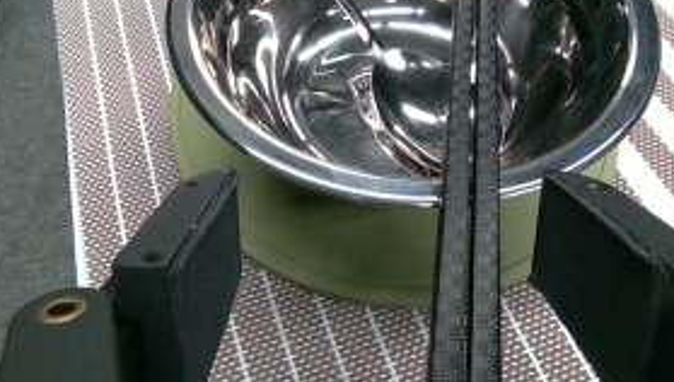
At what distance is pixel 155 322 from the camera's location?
6.7 cm

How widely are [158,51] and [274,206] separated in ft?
0.292

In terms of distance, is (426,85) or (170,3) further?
(426,85)

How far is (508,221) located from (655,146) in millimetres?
68

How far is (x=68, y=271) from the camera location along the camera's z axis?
0.864 meters

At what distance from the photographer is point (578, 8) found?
0.162 metres

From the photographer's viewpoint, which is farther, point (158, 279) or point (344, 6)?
point (344, 6)

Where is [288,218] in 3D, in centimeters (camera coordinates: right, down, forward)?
(-1.5, 0.8, 16.1)

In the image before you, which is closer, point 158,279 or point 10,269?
point 158,279

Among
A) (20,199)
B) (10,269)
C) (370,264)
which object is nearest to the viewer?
(370,264)

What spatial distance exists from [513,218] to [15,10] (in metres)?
1.348

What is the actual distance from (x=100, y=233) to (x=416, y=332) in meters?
0.103

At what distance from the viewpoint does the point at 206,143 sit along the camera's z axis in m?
0.177

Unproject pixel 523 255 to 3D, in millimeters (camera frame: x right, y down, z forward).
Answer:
(55, 19, 155)

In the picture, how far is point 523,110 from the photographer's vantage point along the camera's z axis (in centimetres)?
16.9

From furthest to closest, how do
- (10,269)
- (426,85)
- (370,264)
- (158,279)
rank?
(10,269) > (426,85) > (370,264) > (158,279)

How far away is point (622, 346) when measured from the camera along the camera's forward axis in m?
0.074

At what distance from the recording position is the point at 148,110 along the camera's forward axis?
0.627ft

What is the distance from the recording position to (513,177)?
11.3 centimetres

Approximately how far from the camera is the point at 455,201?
97 millimetres

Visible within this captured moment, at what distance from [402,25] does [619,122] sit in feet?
0.323

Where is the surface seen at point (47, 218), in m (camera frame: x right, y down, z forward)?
(-0.505, 0.048, 0.913)

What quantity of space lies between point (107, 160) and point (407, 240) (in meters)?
0.106
